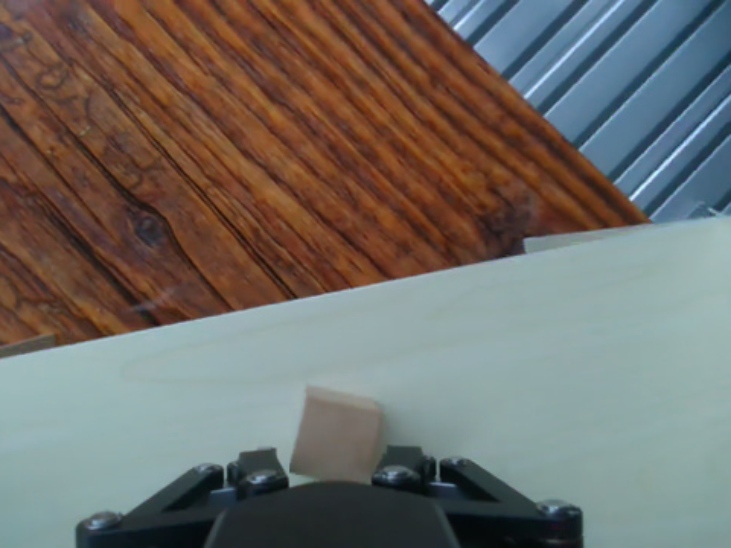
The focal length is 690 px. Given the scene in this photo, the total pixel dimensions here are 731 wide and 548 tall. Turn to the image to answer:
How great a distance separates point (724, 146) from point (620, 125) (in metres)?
0.086

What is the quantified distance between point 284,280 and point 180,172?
117 millimetres

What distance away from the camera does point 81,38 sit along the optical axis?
1.728 ft

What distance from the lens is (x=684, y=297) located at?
29.8cm

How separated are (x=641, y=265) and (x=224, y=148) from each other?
0.343 m

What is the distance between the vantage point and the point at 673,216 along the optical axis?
0.564 meters

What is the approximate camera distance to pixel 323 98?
0.543 m

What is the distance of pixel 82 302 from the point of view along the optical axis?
0.527 metres

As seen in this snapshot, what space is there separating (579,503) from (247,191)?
345 millimetres

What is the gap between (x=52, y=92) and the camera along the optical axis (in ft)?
1.721

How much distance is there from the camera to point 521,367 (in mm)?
293

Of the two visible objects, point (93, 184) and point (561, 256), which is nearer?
point (561, 256)

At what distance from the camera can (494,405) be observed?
292mm

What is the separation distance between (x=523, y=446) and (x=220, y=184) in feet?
1.097

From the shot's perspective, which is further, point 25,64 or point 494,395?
point 25,64

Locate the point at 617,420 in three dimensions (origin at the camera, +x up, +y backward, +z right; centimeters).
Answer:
(-6.2, -29.5, 10.6)

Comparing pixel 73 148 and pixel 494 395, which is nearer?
pixel 494 395

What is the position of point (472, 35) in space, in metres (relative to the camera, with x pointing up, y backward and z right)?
(0.191, -0.553, 0.086)

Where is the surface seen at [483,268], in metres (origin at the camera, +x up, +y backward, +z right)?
(0.002, -0.294, 0.050)

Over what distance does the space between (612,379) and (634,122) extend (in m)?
0.335

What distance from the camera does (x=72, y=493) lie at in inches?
11.20
